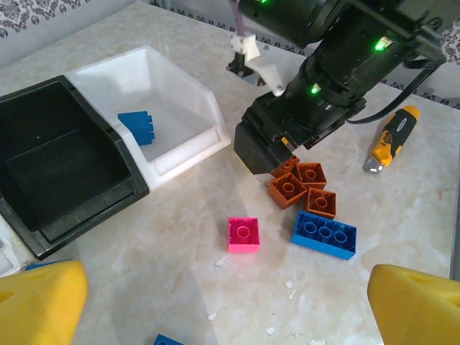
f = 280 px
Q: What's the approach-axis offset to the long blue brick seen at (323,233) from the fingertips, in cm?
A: 17.6 cm.
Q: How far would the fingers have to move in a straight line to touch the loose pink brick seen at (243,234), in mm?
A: 207 mm.
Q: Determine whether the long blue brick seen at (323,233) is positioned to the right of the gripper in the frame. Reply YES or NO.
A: YES.
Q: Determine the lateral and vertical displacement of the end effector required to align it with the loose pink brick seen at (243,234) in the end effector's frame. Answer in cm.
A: Right by 1.7 cm; down by 11.5 cm.
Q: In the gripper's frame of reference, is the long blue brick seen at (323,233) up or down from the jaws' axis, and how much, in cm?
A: Down by 11.8 cm.
